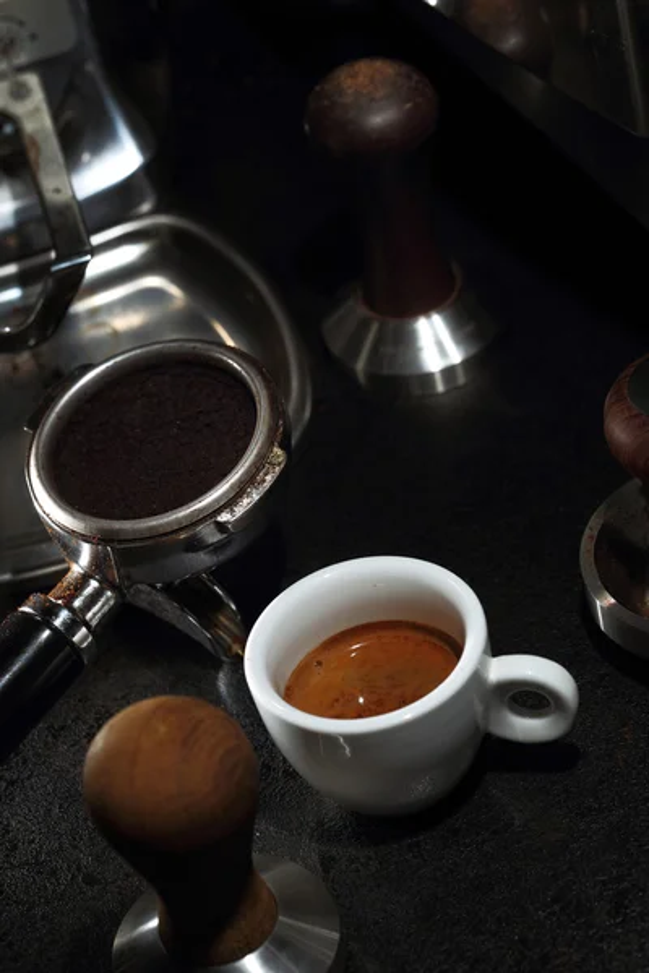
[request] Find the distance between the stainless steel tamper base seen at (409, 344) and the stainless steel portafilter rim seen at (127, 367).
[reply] Looks like 0.109 m.
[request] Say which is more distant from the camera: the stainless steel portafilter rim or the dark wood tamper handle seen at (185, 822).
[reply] My answer is the stainless steel portafilter rim.
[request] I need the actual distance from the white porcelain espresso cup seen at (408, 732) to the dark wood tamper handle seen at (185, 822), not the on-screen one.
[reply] Approximately 0.066 m.
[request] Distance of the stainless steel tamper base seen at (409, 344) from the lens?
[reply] Estimated at 0.643 m.
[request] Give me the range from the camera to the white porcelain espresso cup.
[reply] I'd say 0.467 m.
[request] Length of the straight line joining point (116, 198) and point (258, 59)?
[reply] 0.220 m
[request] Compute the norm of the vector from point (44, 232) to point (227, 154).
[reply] 0.164 m or so.
